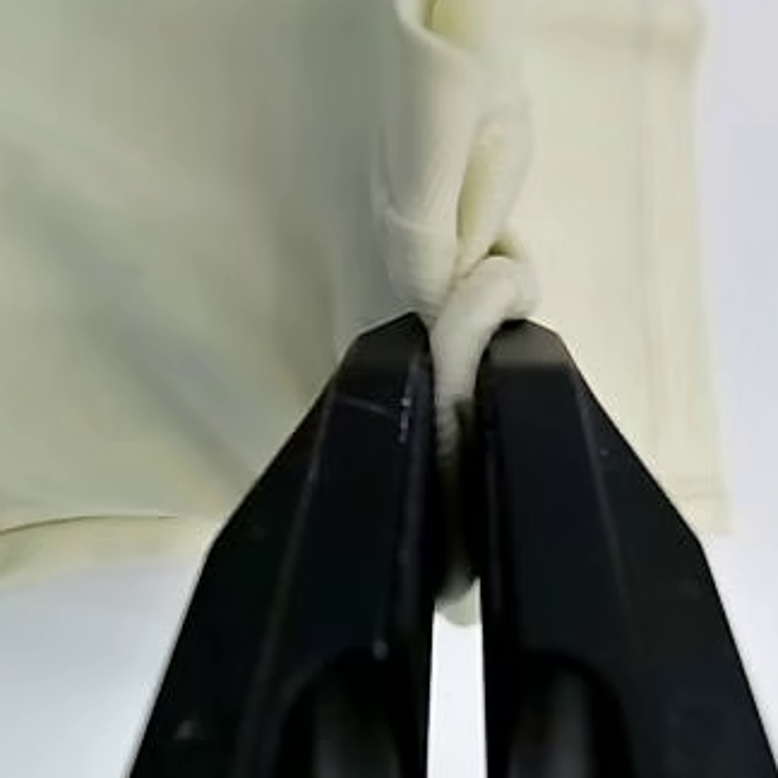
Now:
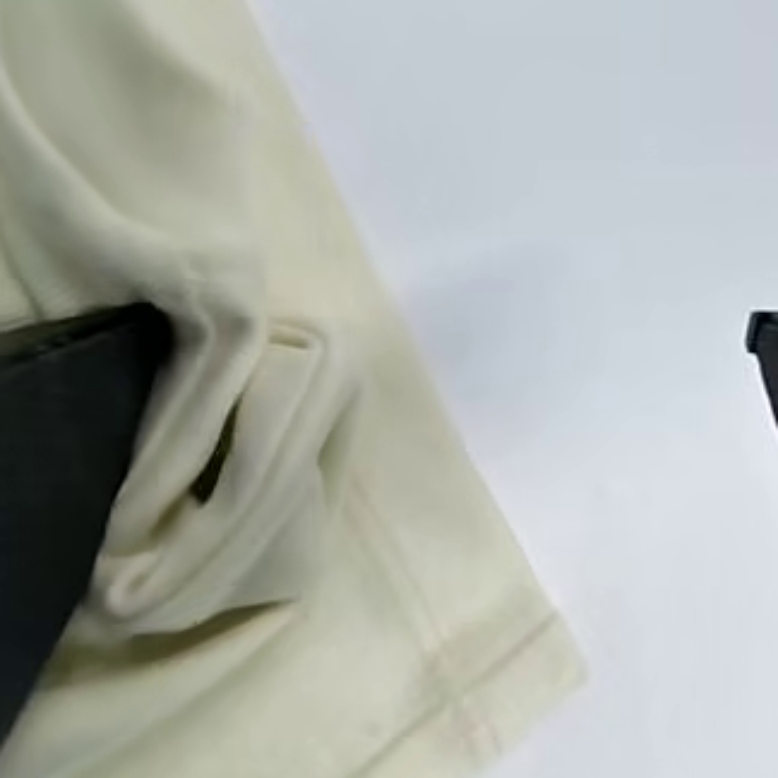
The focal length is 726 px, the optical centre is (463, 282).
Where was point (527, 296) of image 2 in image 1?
out of view
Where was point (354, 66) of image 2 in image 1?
[775, 204]
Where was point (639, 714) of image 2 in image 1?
out of view
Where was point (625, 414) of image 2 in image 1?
out of view
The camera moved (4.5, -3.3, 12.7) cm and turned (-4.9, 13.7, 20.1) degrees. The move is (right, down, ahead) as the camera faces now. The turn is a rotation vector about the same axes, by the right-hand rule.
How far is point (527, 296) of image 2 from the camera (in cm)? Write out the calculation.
In image 1: out of view, so can't triangulate
Depth ~ 13.0 cm
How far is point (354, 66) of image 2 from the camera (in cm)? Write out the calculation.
In image 1: (775, 204)
Lens distortion: small
Without the rotation = (775, 204) rotated by (4.9, -13.7, -20.1) degrees = (539, 79)
Shift in x = 539 - 354 = 185 px
Pixels from centre = 539 - 463 = 76 px
Depth = (focal length * move right - pixels from centre * move ahead) / shift = (726 * 4.5 - 76 * 12.7) / 185 = (3267 - 965.2) / 185 = 2301.8 / 185 = 12.4 cm
